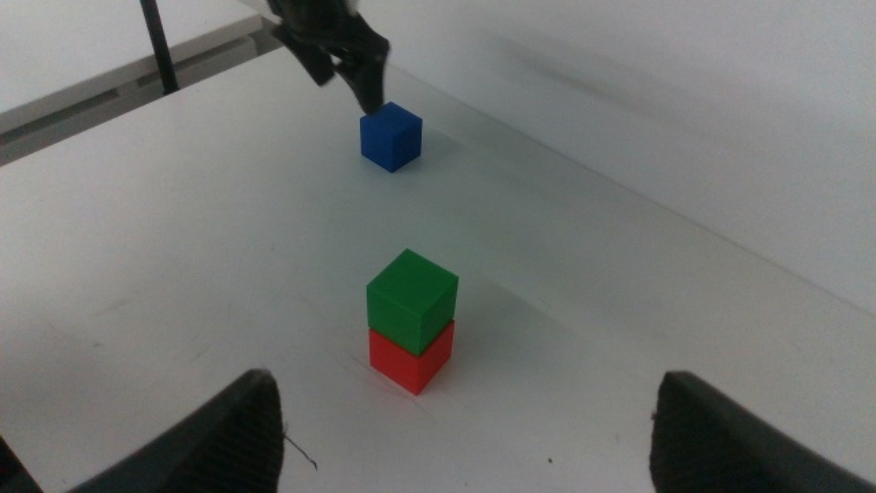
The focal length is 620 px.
(1) If the green cube at pixel (412,289) had to go to where the small matte red cube at pixel (408,370) is, what would the move be in the camera's left/right, up/down and forward/back directions?
1: 4 mm to the left, then 67 mm down, then 37 mm forward
2: 4 mm to the left, then 67 mm up, then 37 mm forward
Solution: 1
(2) Estimate the width of the blue cube at pixel (390,128): is it below 38 mm?
1: No
2: Yes
Solution: 1
(3) the move from the blue cube at pixel (390,128) to the green cube at pixel (412,289) in camera left/right, up/down, forward/back?
1: 30 mm to the left, then 164 mm down, then 227 mm back
2: 30 mm to the right, then 164 mm up, then 227 mm back
3: 30 mm to the left, then 164 mm up, then 227 mm back
4: 30 mm to the right, then 164 mm down, then 227 mm back
Solution: 4
(4) width of the green cube at pixel (412,289) less than 150 mm?
1: No
2: Yes
Solution: 2
